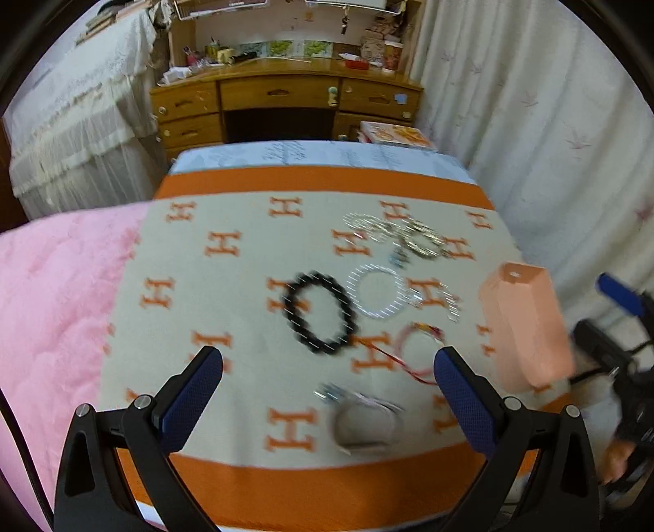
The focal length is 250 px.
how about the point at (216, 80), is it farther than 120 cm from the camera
No.
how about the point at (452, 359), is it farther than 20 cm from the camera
No.
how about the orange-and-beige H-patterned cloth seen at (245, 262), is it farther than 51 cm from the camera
No.
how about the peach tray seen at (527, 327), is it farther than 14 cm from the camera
Yes.
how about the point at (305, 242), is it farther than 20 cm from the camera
Yes.
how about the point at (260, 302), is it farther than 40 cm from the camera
No.
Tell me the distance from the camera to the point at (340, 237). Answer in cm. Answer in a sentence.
Its depth is about 34.4 cm.
